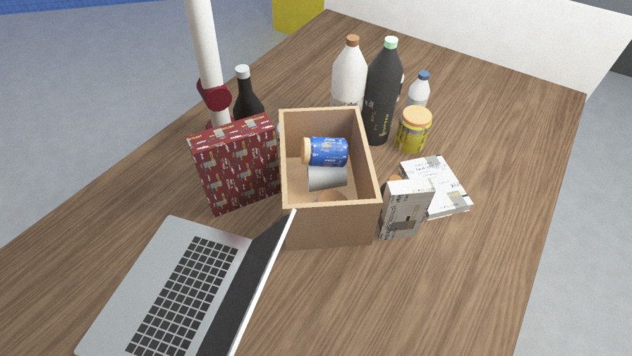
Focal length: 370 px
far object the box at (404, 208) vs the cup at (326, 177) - The cup
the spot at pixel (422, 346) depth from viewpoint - 73cm
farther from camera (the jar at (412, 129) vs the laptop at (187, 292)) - The jar
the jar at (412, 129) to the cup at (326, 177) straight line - 27cm
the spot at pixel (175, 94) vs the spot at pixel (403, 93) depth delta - 122cm
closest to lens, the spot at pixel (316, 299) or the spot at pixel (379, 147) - The spot at pixel (316, 299)
